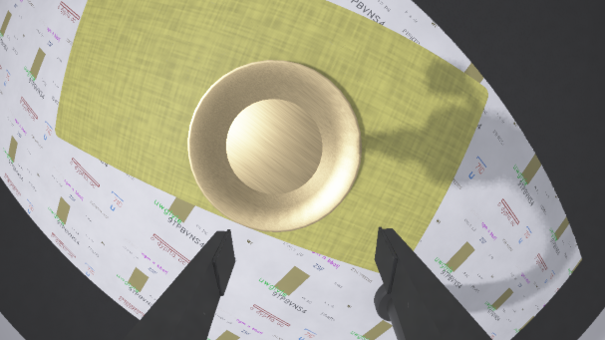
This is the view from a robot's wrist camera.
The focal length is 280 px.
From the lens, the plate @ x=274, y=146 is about 33 cm away.
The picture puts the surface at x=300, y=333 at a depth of 42 cm.
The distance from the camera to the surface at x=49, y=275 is 148 cm.
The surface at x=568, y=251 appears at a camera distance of 39 cm.
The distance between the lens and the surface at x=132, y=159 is 34 cm.
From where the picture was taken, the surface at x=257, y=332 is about 42 cm away.
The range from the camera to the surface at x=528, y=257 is 39 cm.
